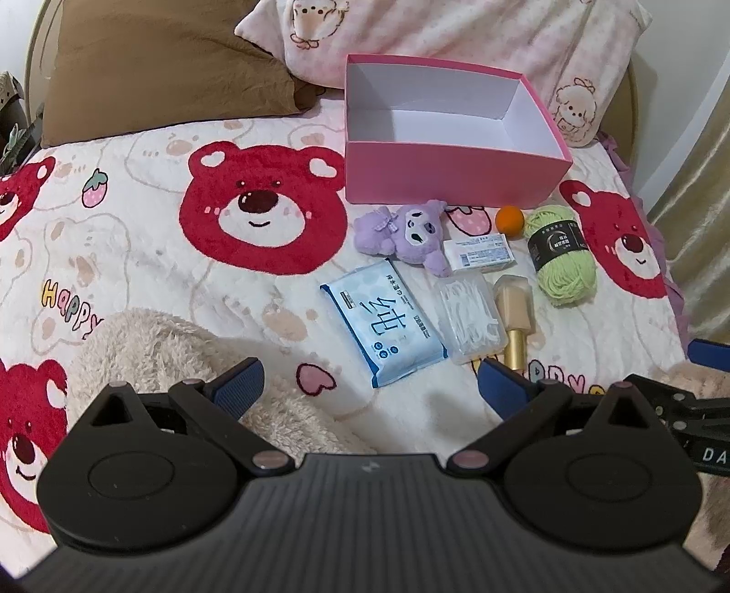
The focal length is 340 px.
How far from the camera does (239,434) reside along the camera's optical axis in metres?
0.07

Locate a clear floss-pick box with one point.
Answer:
(470, 315)

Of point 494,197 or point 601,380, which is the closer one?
point 601,380

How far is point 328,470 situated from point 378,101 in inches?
21.49

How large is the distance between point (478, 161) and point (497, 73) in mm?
221

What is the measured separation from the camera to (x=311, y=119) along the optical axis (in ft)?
1.63

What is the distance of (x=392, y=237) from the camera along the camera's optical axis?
38.0cm

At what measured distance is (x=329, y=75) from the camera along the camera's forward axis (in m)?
0.46

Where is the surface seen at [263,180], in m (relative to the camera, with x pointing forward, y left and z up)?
(0.432, 0.142, 0.136)

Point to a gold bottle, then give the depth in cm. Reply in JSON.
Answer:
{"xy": [516, 322], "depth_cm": 34.0}

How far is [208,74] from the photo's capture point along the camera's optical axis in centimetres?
42.7

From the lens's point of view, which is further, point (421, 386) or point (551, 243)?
point (551, 243)

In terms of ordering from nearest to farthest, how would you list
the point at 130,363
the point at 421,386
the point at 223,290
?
the point at 130,363, the point at 421,386, the point at 223,290

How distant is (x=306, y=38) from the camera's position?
1.342 ft

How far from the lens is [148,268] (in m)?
0.35

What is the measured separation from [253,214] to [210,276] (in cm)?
9.9

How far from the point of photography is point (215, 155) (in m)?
0.45

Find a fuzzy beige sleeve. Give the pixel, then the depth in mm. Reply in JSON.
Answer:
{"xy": [151, 347], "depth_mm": 184}

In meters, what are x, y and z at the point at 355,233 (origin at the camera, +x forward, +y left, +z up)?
(0.408, 0.016, 0.058)

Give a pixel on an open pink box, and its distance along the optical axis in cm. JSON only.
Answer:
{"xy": [450, 171], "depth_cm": 37.5}

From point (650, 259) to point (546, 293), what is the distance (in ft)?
0.89

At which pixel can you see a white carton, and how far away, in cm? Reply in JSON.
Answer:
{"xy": [479, 253], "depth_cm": 38.6}

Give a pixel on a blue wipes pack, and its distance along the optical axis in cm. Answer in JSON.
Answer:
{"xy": [383, 322], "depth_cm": 33.9}
